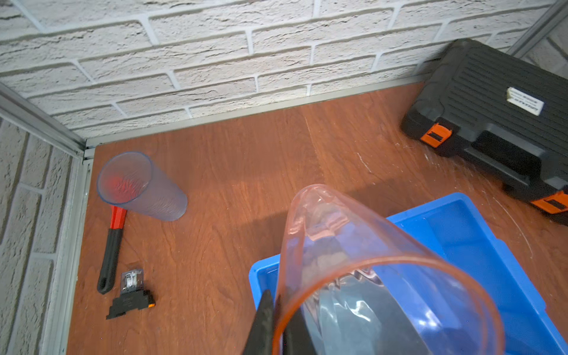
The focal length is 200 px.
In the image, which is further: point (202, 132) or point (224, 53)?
point (202, 132)

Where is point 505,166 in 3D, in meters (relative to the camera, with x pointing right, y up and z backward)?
(0.440, 0.035, -0.388)

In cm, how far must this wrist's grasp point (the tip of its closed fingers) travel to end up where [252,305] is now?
30.8

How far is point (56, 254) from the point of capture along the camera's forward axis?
0.431 m

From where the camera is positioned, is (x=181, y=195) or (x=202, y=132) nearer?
(x=181, y=195)

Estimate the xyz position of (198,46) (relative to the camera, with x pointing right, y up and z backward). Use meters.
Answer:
(-0.155, 0.252, -0.387)

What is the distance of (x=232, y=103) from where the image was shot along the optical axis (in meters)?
0.520

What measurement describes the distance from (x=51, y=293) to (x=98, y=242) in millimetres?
141

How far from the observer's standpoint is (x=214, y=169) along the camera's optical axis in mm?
458

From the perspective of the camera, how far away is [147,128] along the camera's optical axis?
521 millimetres

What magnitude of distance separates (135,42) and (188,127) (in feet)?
0.588

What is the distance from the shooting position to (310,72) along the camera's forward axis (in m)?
0.491

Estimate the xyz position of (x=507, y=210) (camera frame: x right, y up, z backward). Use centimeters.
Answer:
(46.9, -4.8, -40.9)

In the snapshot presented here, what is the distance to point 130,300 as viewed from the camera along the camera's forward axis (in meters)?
0.345

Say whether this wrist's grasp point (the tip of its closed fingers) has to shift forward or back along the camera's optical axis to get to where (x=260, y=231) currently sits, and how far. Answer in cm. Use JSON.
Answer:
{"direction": "forward", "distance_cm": 31.1}

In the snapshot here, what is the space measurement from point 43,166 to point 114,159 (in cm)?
29.2

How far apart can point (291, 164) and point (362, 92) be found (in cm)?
29.3

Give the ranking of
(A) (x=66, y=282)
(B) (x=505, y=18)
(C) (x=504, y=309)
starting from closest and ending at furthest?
(C) (x=504, y=309) → (A) (x=66, y=282) → (B) (x=505, y=18)

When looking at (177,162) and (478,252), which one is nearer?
(478,252)

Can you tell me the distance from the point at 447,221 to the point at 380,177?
0.138m

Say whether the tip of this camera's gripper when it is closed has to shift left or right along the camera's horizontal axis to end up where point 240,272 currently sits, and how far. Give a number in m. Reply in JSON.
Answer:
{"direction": "left", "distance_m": 0.073}

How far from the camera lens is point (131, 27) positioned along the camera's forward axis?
1.116 ft

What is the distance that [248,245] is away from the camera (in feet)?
1.298

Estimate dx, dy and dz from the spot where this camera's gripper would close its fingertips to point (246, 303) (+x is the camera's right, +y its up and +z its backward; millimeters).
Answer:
(-58, -149, -265)

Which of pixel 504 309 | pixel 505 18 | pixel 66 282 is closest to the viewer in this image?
pixel 504 309

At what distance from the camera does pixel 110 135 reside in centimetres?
51.6

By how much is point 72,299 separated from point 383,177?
665 mm
